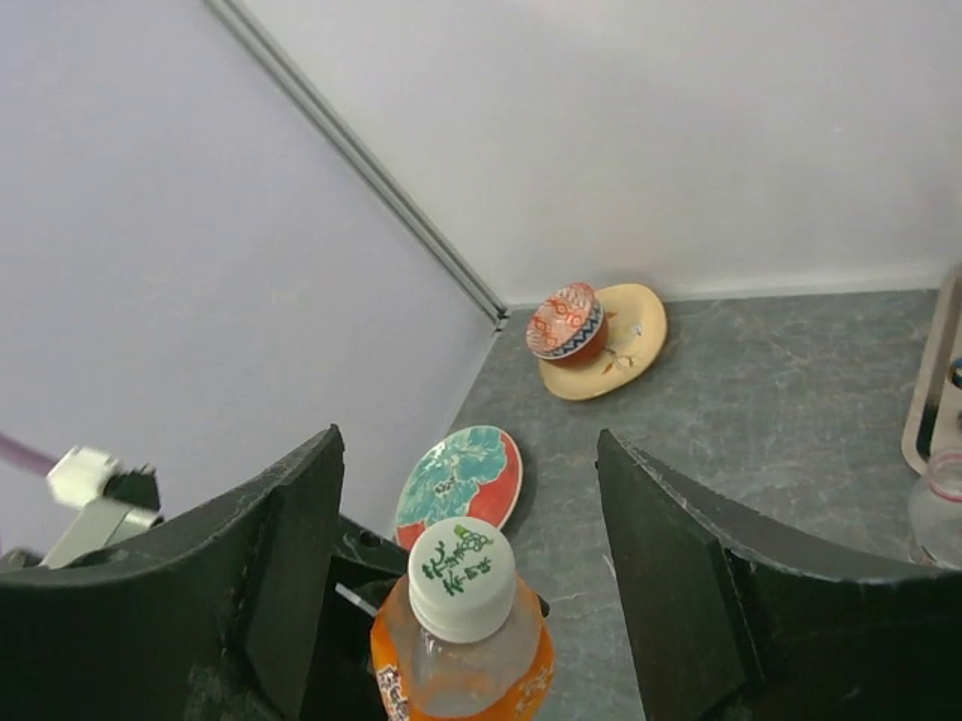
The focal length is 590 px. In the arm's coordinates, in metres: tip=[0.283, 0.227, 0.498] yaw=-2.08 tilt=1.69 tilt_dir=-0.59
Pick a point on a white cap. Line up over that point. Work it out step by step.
White cap: at (462, 579)
Going straight down, the gripper lands: below the picture
Offset right in the picture ≈ -0.019 m
Offset up in the picture ≈ -0.021 m (measured parallel to the ground, though from here the point appears above the landing spot)
Picture right, in the arm's axes = (cos(yaw), sin(yaw)) = (cos(-2.08), sin(-2.08)) = (-0.487, -0.873)
Picture up, in the arm's axes = (-sin(yaw), cos(yaw)) = (0.873, -0.487)
Move = offset right * picture right + offset up * picture up = -0.019 * (-0.487, -0.873) + (-0.021) * (0.873, -0.487) = (-0.009, 0.027) m
New position = tip + move = (0.283, 0.227) + (-0.009, 0.027) = (0.274, 0.254) m
Distance to move = sqrt((-0.009)^2 + 0.027^2) = 0.028 m
Lined up before moving (within 0.02 m)? 0.028 >= 0.02, so no
